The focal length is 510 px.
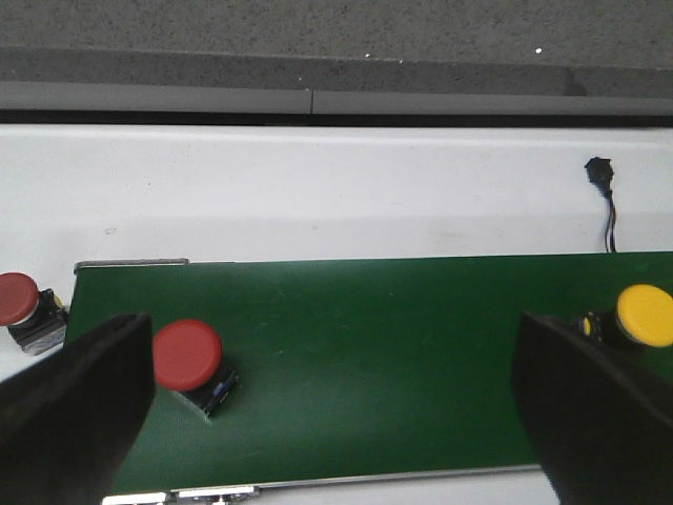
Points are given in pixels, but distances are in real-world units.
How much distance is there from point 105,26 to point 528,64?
0.37 metres

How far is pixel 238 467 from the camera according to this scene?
313 millimetres

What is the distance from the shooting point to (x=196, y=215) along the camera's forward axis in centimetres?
46.5

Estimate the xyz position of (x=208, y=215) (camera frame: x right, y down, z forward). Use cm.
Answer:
(-11.6, -1.3, 46.7)

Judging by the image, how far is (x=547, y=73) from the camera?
1.561ft

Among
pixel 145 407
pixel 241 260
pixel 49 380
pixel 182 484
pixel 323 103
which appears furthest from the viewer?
pixel 323 103

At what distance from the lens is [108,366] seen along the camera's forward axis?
3.24 inches

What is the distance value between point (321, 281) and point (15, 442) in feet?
1.04

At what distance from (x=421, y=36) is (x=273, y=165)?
0.18 m

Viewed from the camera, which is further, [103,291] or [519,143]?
[519,143]

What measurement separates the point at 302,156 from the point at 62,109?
0.777 feet

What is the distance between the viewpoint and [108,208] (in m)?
0.46

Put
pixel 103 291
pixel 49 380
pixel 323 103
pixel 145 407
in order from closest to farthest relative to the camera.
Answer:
pixel 49 380
pixel 145 407
pixel 103 291
pixel 323 103

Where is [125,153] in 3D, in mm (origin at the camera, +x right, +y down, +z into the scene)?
(-202, -72, 495)

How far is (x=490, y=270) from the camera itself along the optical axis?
0.39 metres

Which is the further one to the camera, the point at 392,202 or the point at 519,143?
the point at 519,143

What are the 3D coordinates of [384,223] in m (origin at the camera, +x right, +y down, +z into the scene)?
(0.044, -0.005, 0.479)

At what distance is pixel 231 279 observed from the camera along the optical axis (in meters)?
0.37

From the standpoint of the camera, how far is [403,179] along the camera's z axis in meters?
0.51

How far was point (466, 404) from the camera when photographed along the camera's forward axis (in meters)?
0.34

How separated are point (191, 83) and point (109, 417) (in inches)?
16.86

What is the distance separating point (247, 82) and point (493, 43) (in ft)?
0.74

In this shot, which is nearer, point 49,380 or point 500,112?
point 49,380
